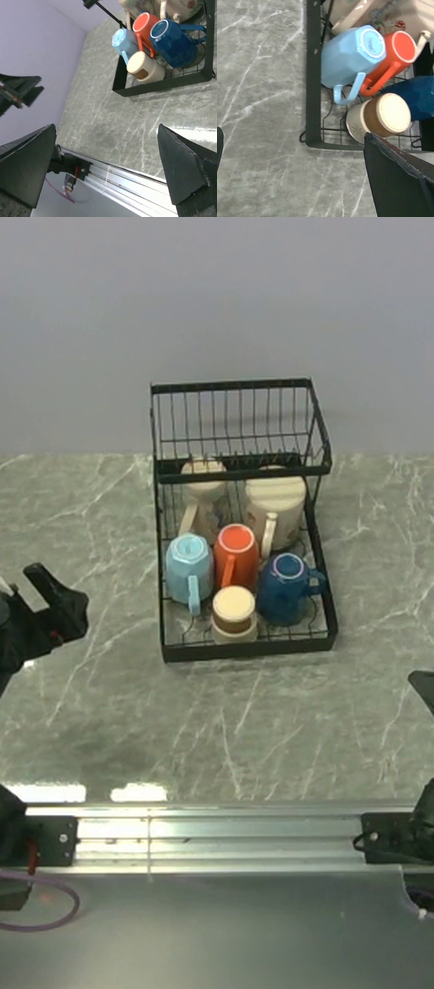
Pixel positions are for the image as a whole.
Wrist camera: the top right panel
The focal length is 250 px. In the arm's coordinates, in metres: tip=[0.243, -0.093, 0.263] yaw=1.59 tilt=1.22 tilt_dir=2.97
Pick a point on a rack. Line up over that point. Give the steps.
Rack: at (313, 48)
Spot straight below the gripper: (219, 162)
Error right in the image ≈ 0.126 m
Error up in the image ≈ 0.194 m
Image right, in the arm's axes = (cos(yaw), sin(yaw)) = (cos(1.59), sin(1.59)) = (-0.019, 1.000)
Image up, in the arm's axes = (-sin(yaw), cos(yaw)) = (-1.000, -0.019)
Move = error right × image right + error up × image up = 0.126 × (-0.019, 1.000) + 0.194 × (-1.000, -0.019) = (-0.196, 0.122) m
Goal = tip + move = (0.243, -0.093) + (-0.196, 0.122) = (0.047, 0.029) m
Distance to move = √((-0.196)² + 0.122²) = 0.231 m
Lined up before moving (within 0.02 m)? 0.231 ≥ 0.02, so no
